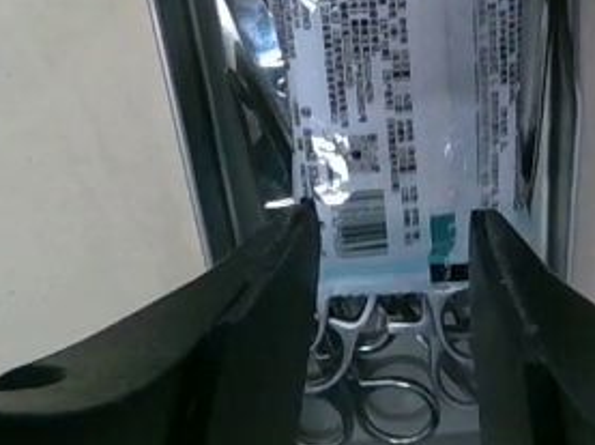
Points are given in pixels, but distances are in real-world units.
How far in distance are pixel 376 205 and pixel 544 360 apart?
10.7 centimetres

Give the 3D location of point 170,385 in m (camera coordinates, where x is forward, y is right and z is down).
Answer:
(0.075, -0.010, 0.014)

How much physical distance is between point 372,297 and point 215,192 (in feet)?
0.179

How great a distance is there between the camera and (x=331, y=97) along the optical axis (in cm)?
17.5

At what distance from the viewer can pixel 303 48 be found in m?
0.171

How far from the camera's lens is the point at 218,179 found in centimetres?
22.0

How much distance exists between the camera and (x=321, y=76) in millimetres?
173

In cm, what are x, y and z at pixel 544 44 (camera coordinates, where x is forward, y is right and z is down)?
(18.2, 5.6, -4.0)

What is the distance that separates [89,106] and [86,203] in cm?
2.9

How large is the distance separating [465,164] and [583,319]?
9.1 cm

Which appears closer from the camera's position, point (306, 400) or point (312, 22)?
point (312, 22)

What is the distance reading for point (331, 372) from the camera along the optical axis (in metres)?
0.260

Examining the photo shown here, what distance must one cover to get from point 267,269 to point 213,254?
3.97 inches

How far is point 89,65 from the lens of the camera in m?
0.209

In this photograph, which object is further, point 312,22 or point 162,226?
point 162,226

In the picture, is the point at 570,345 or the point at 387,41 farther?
the point at 387,41

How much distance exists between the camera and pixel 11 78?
0.213 m

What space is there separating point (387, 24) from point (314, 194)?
1.66 inches

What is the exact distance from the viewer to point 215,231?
0.215m

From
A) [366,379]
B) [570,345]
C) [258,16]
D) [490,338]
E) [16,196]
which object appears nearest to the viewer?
[570,345]

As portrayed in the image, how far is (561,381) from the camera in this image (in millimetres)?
73

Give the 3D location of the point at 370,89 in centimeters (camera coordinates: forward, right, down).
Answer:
(17.2, 1.5, -2.8)

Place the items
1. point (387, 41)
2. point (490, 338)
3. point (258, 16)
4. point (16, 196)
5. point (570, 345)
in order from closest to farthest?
point (570, 345) < point (490, 338) < point (387, 41) < point (258, 16) < point (16, 196)
